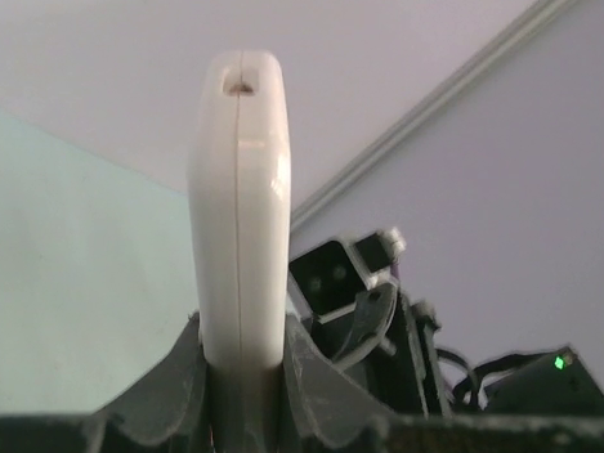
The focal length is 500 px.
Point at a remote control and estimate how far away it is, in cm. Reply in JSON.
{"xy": [242, 254], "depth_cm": 8.9}
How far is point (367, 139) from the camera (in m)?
0.95
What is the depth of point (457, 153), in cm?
88.5
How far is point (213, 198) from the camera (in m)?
0.09
